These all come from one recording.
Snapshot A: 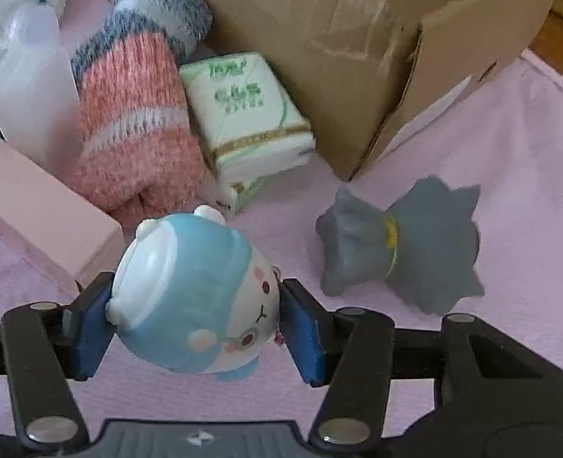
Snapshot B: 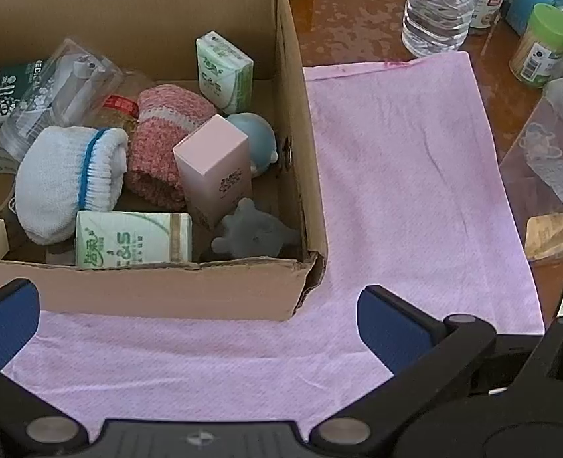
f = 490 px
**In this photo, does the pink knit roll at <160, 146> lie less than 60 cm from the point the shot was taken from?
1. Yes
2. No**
1. Yes

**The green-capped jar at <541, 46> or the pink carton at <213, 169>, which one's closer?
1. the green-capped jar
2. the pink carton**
2. the pink carton

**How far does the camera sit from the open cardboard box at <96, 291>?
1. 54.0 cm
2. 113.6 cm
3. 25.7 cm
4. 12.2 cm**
3. 25.7 cm

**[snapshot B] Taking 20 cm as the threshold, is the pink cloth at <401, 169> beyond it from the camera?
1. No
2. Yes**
2. Yes

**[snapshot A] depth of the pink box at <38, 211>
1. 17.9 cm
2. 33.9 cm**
1. 17.9 cm

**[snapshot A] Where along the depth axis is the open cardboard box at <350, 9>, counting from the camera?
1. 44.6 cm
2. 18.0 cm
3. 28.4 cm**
2. 18.0 cm

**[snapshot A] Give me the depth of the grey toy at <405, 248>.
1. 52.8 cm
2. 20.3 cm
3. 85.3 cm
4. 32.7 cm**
2. 20.3 cm

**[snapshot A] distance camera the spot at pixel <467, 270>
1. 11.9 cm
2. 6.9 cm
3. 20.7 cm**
3. 20.7 cm

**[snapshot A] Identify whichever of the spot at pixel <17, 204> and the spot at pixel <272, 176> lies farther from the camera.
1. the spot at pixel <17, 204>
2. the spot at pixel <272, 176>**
2. the spot at pixel <272, 176>

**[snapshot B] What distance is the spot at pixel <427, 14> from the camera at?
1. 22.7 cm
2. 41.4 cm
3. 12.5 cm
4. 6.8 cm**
2. 41.4 cm

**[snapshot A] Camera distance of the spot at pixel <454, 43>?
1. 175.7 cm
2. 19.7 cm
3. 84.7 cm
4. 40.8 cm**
2. 19.7 cm

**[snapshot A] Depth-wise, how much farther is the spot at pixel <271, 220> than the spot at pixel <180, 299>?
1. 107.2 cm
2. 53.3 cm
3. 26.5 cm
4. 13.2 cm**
4. 13.2 cm

